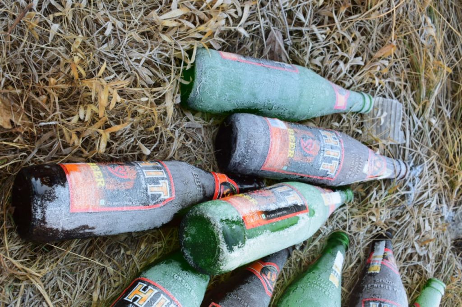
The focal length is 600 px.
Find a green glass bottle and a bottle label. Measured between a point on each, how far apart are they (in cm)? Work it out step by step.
Green glass bottle: at (264, 88), depth ≈ 77.2 cm
Bottle label: at (118, 186), depth ≈ 65.9 cm
Offset across the image ≈ 20.3 cm
Depth offset = 77.2 - 65.9 = 11.3 cm
Distance = √(offset across the image² + depth offset²) = √(20.3² + 11.3²) = 23.2 cm
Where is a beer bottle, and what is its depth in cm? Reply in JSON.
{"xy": [110, 196], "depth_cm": 65.0}
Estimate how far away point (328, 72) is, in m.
0.886
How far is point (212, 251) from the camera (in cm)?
66.8
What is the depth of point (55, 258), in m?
0.717
